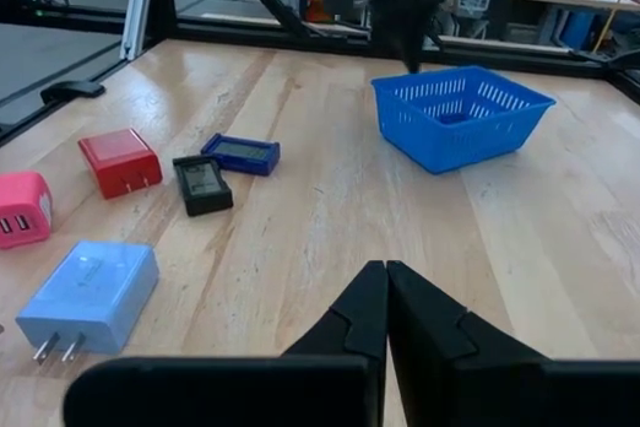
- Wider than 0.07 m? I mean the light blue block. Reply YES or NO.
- NO.
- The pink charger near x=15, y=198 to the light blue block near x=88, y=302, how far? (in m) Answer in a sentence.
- The pink charger near x=15, y=198 and the light blue block near x=88, y=302 sit about 0.109 m from each other.
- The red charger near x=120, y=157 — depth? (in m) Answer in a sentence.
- The photo places the red charger near x=120, y=157 at a depth of 0.303 m.
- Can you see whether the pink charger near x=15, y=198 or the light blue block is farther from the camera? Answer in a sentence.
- Of the pink charger near x=15, y=198 and the light blue block, the more distant from the viewpoint is the pink charger.
